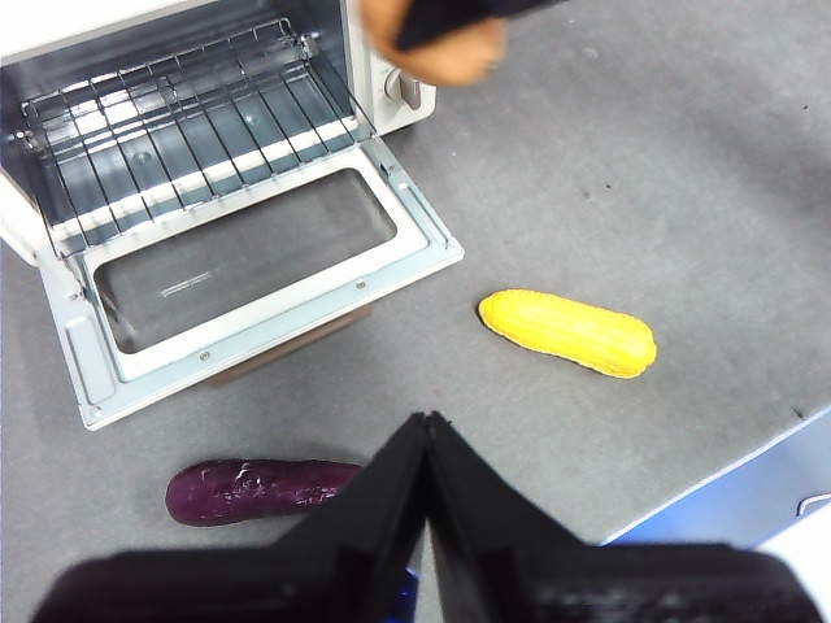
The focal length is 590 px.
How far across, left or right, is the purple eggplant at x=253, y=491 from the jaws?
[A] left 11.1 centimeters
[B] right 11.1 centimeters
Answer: A
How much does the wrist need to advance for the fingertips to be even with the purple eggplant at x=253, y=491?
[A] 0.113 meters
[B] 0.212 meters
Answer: B
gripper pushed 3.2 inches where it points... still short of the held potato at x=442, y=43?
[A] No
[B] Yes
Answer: B
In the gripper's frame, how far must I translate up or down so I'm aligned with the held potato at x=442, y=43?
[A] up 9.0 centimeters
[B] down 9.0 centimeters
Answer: A
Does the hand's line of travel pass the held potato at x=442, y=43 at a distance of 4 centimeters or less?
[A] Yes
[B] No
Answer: B
